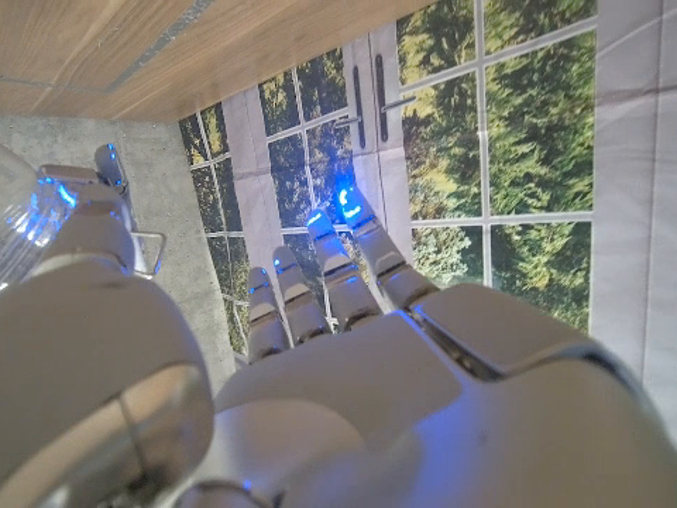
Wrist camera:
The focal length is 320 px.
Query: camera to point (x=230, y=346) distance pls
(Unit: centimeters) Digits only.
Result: 106.3
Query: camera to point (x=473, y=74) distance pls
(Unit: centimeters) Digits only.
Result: 46.0
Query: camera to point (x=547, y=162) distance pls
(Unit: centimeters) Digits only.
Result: 43.2
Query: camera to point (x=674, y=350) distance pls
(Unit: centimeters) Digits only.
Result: 39.8
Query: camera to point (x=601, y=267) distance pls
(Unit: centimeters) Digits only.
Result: 42.1
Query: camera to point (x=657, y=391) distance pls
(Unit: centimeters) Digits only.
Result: 41.3
